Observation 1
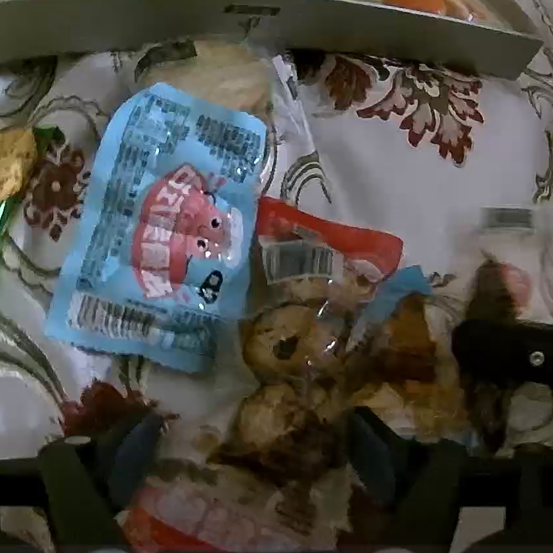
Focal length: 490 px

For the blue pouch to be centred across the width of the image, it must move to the right.
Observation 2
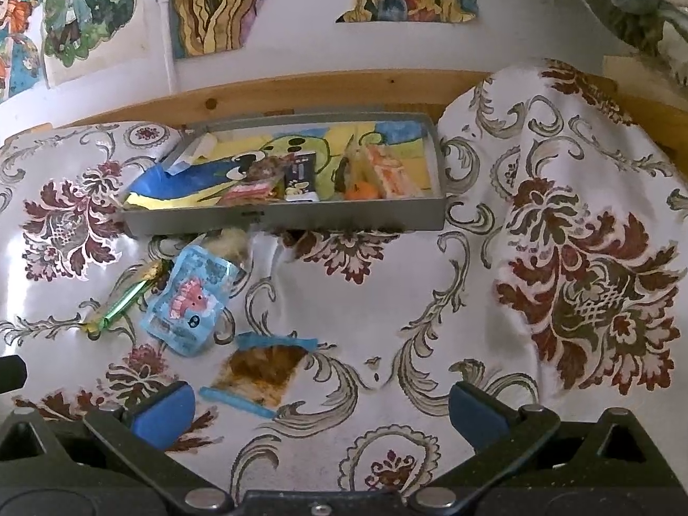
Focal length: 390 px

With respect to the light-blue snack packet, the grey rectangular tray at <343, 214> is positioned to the right in the frame.
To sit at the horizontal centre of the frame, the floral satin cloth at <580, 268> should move left.
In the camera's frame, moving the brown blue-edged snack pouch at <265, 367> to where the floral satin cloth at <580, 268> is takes 0.228 m to the right, 0.075 m up and 0.062 m back.
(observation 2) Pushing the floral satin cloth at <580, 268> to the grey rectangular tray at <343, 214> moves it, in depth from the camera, farther
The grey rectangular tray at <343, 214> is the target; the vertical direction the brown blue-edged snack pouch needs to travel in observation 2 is up.
